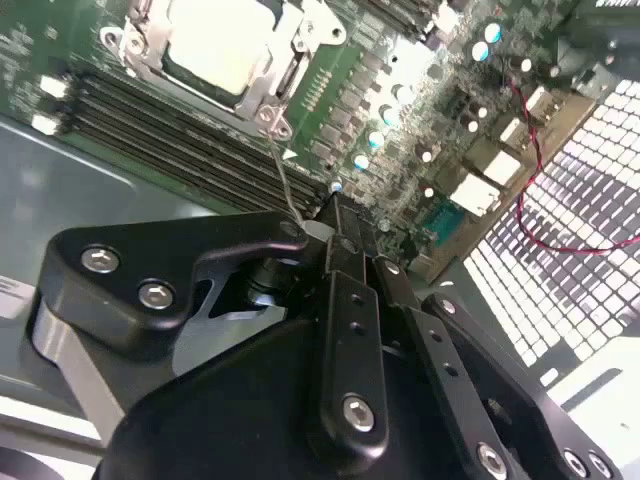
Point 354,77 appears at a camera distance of 8.2 inches.
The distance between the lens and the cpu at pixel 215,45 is 7.5 inches.
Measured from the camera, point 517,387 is 3.8 inches away.
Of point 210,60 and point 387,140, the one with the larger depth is point 387,140.
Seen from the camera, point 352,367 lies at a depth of 2.9 inches.
